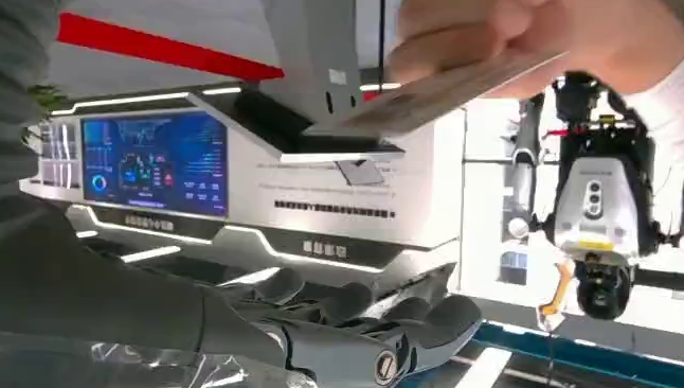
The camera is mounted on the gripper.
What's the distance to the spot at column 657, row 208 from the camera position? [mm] roughly 1629 mm
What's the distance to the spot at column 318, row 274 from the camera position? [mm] roughly 5730 mm
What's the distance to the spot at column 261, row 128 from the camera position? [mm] roughly 906 mm
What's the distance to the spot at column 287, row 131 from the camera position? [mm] roughly 923 mm
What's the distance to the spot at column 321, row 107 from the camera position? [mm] roughly 1007 mm
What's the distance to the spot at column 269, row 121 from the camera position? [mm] roughly 950 mm
